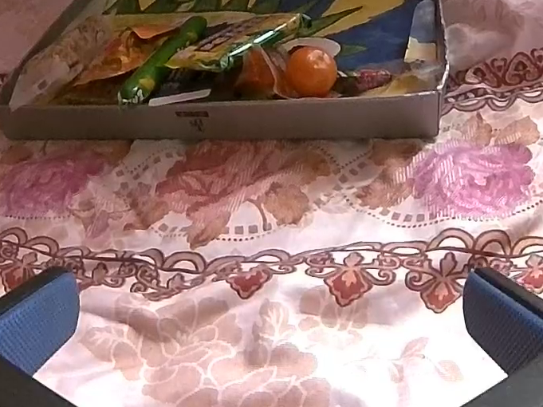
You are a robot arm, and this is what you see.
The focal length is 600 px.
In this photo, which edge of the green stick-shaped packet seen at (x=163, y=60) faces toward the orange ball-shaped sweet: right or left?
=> right
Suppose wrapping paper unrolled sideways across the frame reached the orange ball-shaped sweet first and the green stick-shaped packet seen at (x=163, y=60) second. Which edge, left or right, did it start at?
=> right
